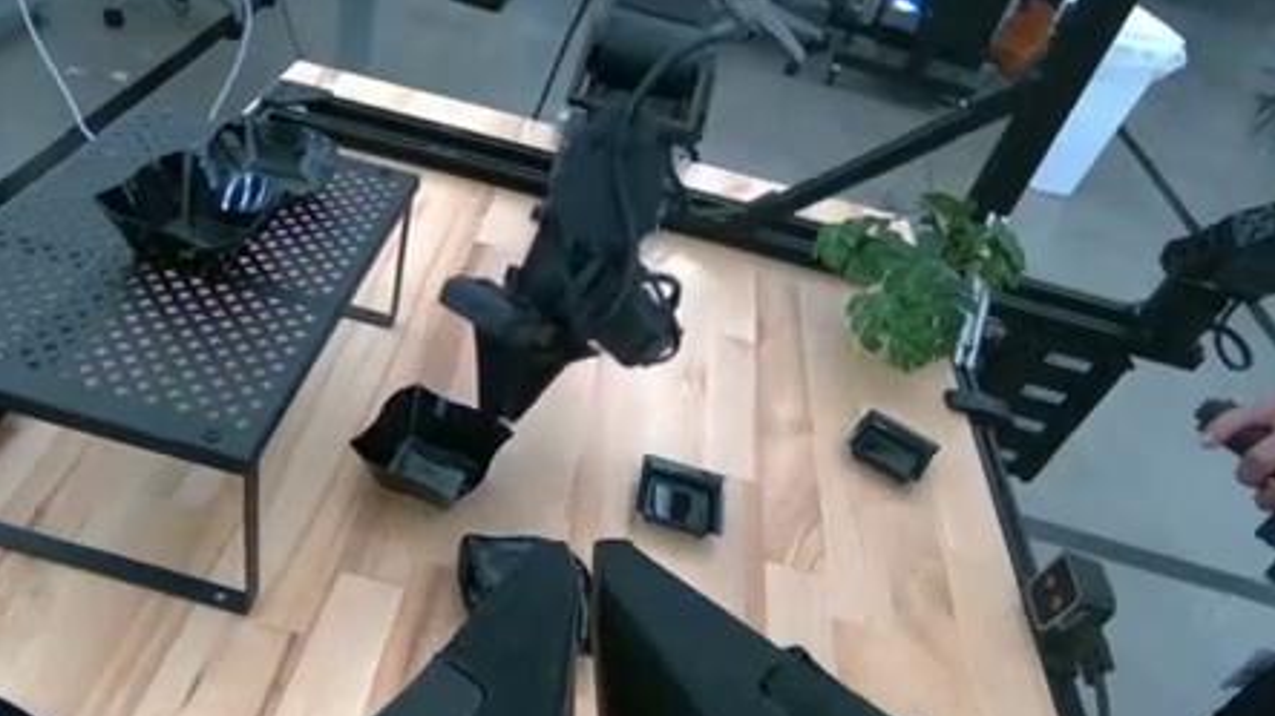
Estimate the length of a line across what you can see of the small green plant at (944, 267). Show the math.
Actual span ≈ 16.6 cm
Edge pixels: (848, 309), (1015, 237)
Apparent span = √((1015 - 848)² + (309 - 237)²) = 182 px
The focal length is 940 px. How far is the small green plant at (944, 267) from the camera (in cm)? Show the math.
Depth = focal length × actual span / apparent span = 940 × 16.6 / 182 = 85.7 cm
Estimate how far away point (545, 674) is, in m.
0.072
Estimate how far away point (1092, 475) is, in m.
2.258
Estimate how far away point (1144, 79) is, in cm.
310.3
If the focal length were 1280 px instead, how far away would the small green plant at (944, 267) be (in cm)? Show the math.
Depth = focal length × actual span / apparent span = 1280 × 16.6 / 182 = 116.7 cm
